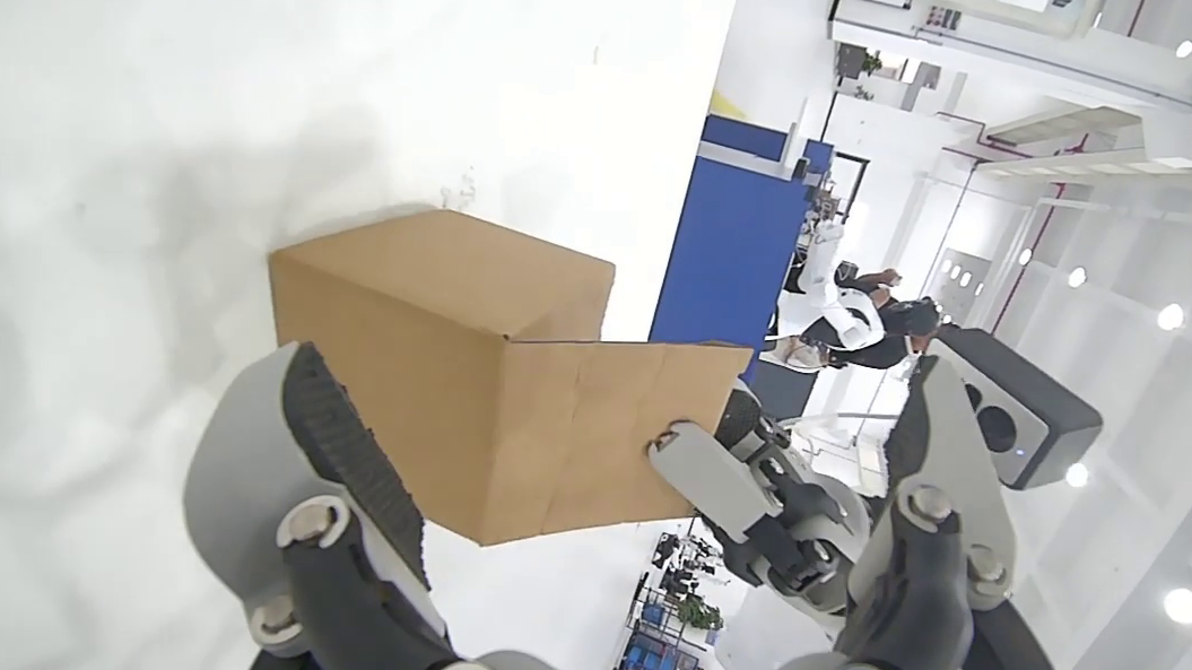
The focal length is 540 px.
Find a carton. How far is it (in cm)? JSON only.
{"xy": [435, 341], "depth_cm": 15.3}
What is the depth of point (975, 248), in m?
6.742
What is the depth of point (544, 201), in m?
0.312
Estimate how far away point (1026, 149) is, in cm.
648.1
